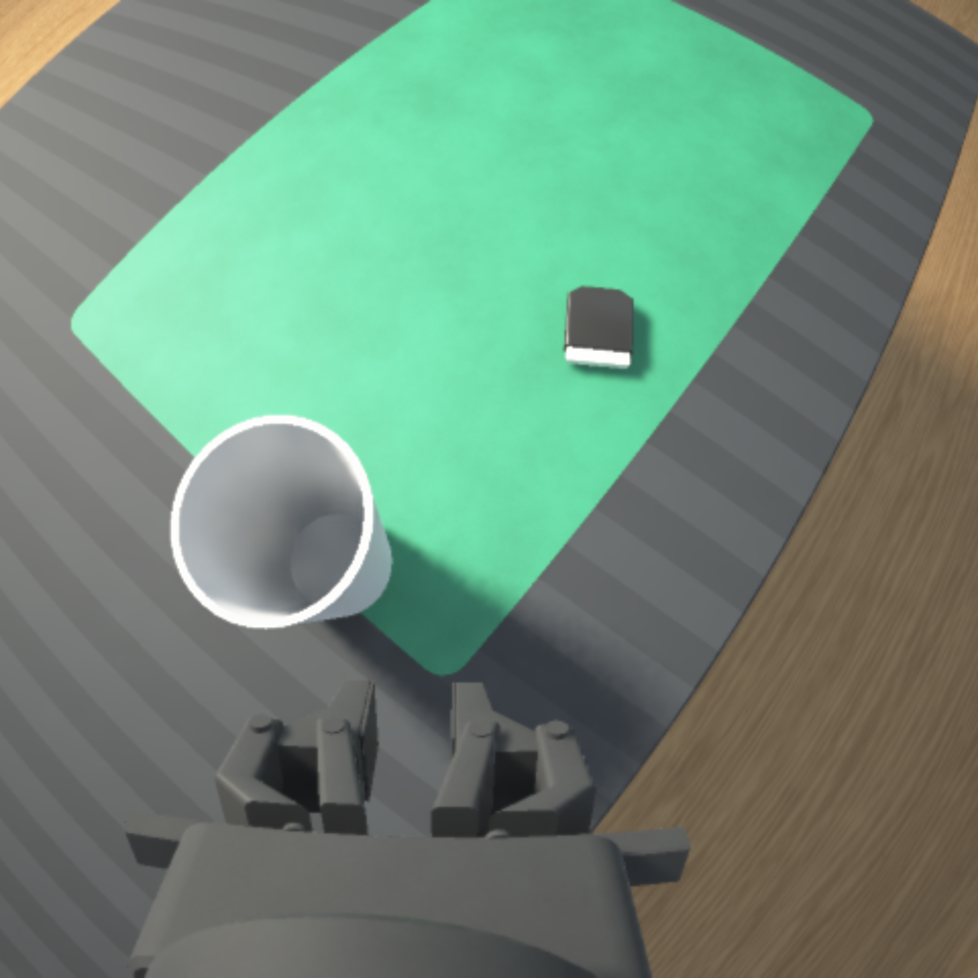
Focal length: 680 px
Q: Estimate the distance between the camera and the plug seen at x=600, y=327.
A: 35.3 centimeters
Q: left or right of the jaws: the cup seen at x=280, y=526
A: left
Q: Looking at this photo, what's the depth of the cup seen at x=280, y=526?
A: 32.3 centimeters
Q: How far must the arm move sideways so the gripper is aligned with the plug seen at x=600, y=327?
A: right: 8.6 centimeters
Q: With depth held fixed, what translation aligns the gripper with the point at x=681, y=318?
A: right: 13.7 centimeters, then up: 7.9 centimeters
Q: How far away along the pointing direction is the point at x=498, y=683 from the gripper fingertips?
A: 14.9 centimeters
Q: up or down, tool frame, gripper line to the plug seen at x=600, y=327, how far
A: up: 7.3 centimeters
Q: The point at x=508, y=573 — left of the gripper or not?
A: no
